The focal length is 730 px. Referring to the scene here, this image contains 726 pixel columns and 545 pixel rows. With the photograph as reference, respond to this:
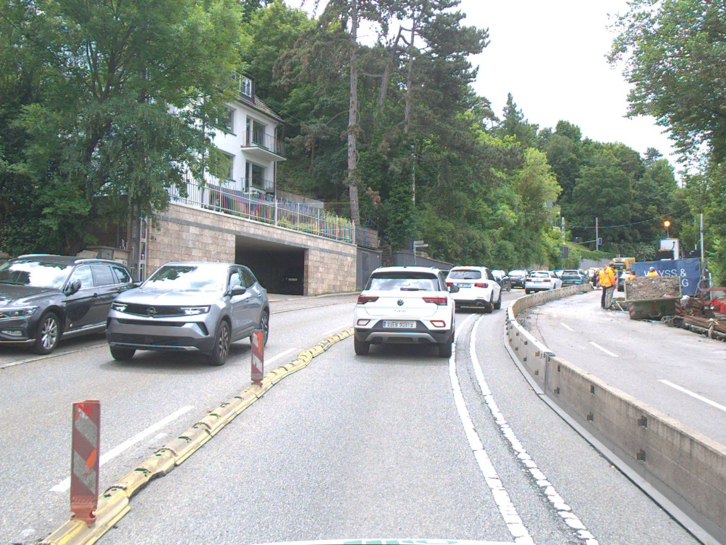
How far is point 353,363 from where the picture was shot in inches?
471

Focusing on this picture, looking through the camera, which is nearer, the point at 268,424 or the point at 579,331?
the point at 268,424

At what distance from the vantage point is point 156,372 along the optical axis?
1045cm

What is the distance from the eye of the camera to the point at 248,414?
7.72m

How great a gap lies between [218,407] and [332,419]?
1357 mm

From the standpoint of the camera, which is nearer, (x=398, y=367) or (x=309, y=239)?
(x=398, y=367)

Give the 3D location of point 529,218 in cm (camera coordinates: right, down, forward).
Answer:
(1775, -545, 7820)

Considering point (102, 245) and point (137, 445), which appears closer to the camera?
point (137, 445)

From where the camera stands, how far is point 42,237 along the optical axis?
20.9 meters

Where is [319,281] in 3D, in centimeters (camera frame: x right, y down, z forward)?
(-215, 41, 3586)

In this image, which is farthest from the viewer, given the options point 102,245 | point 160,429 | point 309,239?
point 309,239

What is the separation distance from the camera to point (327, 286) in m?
36.8

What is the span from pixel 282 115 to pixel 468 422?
167 ft

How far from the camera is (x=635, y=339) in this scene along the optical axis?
1736cm

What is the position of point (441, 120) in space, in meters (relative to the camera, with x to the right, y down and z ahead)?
(5.45, -10.01, 50.63)

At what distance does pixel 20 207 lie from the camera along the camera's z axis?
21.6 meters

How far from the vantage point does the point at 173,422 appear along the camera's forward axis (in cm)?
716

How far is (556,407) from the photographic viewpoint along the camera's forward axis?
8.48m

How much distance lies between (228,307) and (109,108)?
982 cm

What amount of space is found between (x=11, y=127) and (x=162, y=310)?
13117mm

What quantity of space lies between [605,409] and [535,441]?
0.72m

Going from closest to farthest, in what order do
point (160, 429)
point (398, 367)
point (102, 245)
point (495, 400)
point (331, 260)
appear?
point (160, 429), point (495, 400), point (398, 367), point (102, 245), point (331, 260)

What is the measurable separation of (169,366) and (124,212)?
1251 cm
